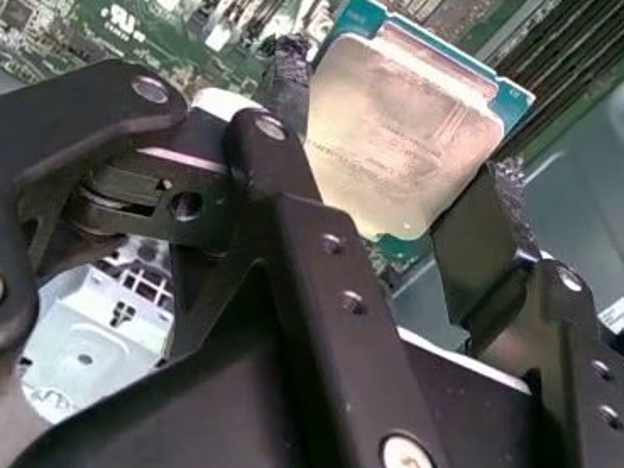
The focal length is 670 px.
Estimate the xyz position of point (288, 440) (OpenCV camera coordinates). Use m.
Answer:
(-0.002, 0.020, 0.068)

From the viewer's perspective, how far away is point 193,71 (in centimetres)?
29.5

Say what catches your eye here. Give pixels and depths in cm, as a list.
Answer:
- cpu [405,124]: 14.1 cm

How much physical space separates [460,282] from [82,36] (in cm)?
21.9

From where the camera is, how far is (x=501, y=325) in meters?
0.122

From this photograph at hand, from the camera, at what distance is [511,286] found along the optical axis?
126 mm

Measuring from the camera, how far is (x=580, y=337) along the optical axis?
0.100m

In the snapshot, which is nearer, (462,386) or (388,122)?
(462,386)

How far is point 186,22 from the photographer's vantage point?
0.264 meters

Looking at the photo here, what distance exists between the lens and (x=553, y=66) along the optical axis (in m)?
0.276

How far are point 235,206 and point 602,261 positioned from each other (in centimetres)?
18.1

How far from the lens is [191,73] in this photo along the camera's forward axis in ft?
0.968

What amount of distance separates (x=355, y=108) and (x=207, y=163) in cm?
4.7

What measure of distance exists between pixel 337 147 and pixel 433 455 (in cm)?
9.0

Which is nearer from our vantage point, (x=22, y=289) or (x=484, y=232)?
(x=22, y=289)

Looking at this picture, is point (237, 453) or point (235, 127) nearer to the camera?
point (237, 453)

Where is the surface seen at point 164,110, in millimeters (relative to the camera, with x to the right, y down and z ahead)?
(-22, -19, 102)

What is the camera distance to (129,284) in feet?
0.937
